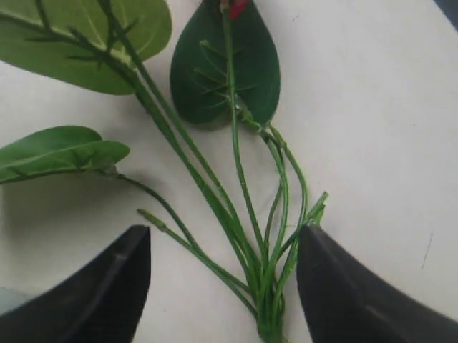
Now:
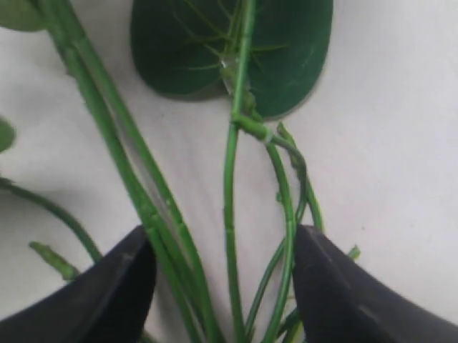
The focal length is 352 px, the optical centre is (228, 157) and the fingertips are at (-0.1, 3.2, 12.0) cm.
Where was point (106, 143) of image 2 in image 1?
[172, 147]
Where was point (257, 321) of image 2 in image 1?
[270, 239]
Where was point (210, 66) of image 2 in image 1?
[221, 103]
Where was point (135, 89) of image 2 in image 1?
[181, 121]
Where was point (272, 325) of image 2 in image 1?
[278, 243]
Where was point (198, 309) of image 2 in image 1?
[235, 235]
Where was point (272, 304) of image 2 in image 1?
[277, 229]
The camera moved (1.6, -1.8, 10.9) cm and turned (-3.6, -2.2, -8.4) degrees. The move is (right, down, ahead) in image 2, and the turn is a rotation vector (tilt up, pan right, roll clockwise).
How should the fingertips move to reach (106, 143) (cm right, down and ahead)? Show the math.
Same point in image 1: (172, 147)
Lens distortion: small
Without the rotation = (172, 147) rotated by (3.6, 2.2, 8.4) degrees = (189, 118)
Disparity in x = 189 - 106 = 83 px
Pixels from centre = 189 - 228 = -39 px
Depth = (focal length * move right - pixels from centre * move ahead) / disparity = (352 * 1.6 - (-39) * 10.9) / 83 = (563.2 - (-425.1)) / 83 = 988.3 / 83 = 11.9 cm
Right of the camera = (x - centre x) * depth / focal length = (106 - 228) * 11.9 / 352 = -4.1 cm
Down from the camera = (y - centre y) * depth / focal length = (143 - 157) * 11.9 / 352 = -0.5 cm
From the fingertips = (right, down, depth) - fingertips = (-4.1, -0.5, 11.9) - (-0.1, 3.2, 12.0) = (-4.0, -3.7, -0.1) cm
Between the fingers? no
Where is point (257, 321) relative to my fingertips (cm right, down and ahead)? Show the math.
Same point in image 1: (270, 239)
Lens distortion: small
Without the rotation = (270, 239) rotated by (3.6, 2.2, 8.4) degrees = (272, 223)
Disparity in y = 223 - 321 = -98 px
Pixels from centre = 223 - 157 = 66 px
Depth = (focal length * move down - pixels from centre * move ahead) / disparity = (352 * (-1.8) - 66 * 10.9) / (-98) = (-633.6 - 719.4) / (-98) = -1353 / (-98) = 13.8 cm
Right of the camera = (x - centre x) * depth / focal length = (257 - 228) * 13.8 / 352 = 1.1 cm
Down from the camera = (y - centre y) * depth / focal length = (321 - 157) * 13.8 / 352 = 6.4 cm
From the fingertips = (right, down, depth) - fingertips = (1.1, 6.4, 13.8) - (-0.1, 3.2, 12.0) = (1.2, 3.2, 1.8) cm
Between the fingers? no
